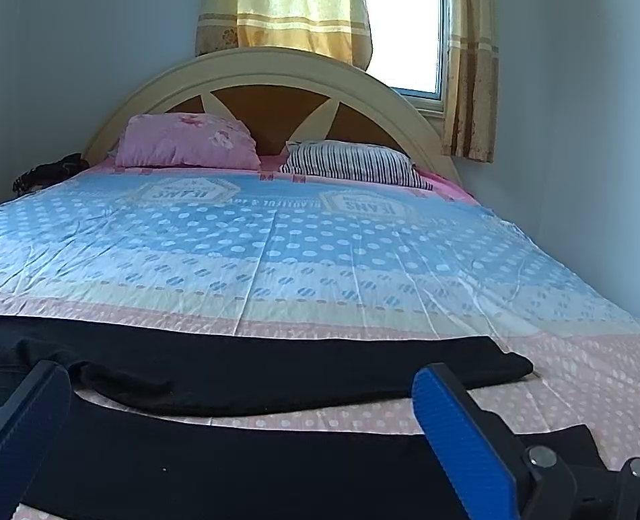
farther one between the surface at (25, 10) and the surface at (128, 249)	the surface at (25, 10)
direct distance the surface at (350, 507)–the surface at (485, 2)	220.9 centimetres
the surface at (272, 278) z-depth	74.3 centimetres
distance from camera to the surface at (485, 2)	169.5 centimetres
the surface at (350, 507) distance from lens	30.9 centimetres
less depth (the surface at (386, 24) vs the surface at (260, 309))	the surface at (260, 309)
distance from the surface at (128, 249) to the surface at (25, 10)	200.6 centimetres
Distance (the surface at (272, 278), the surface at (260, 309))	11.8 centimetres
